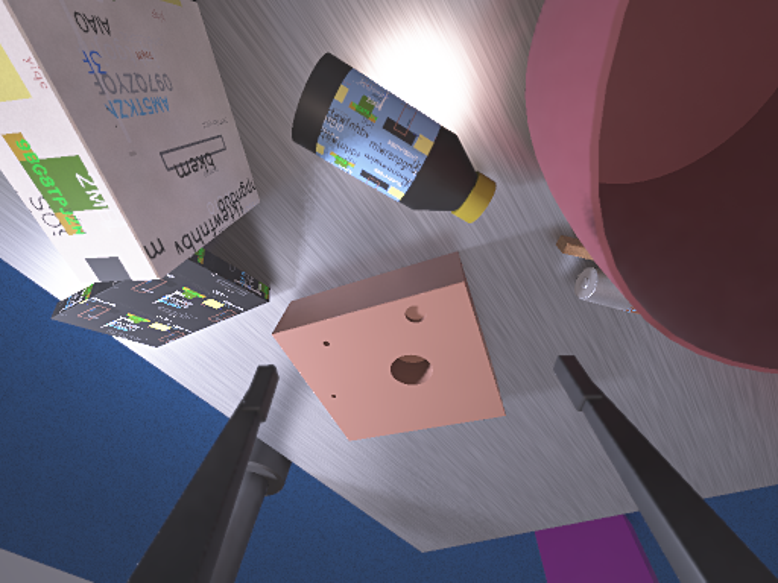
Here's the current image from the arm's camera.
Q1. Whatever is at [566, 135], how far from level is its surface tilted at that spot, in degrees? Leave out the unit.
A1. 88

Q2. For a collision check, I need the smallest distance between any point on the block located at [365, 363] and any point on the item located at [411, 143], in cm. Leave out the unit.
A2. 3.4

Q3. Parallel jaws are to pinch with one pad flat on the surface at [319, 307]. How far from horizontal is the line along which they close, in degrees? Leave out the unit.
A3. 0

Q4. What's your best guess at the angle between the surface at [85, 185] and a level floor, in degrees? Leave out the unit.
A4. 0

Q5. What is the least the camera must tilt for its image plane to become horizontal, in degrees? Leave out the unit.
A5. 33

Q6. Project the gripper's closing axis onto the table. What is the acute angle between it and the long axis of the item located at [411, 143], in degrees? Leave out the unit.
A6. 30

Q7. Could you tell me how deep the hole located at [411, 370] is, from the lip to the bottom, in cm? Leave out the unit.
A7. 2.6

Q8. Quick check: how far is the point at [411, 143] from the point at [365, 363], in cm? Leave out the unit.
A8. 17.2

